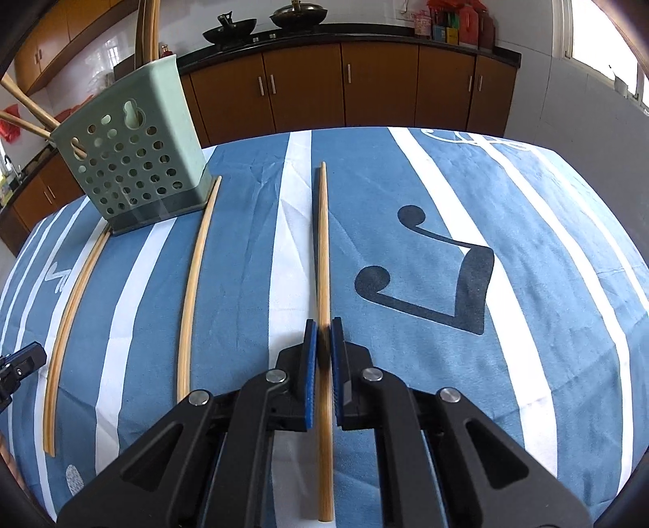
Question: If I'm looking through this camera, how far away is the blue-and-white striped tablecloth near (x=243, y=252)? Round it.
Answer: Approx. 17 centimetres.

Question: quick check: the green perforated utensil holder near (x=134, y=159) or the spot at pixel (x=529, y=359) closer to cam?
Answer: The spot at pixel (x=529, y=359).

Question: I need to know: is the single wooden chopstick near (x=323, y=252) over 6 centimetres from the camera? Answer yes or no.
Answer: Yes.

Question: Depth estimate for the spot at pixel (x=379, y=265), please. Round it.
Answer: Approx. 15 centimetres.

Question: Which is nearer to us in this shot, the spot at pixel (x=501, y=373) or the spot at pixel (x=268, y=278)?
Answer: The spot at pixel (x=501, y=373).

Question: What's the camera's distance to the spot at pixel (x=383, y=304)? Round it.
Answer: Approx. 13 centimetres.

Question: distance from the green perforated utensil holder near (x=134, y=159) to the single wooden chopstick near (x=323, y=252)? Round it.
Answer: Approx. 17 centimetres.

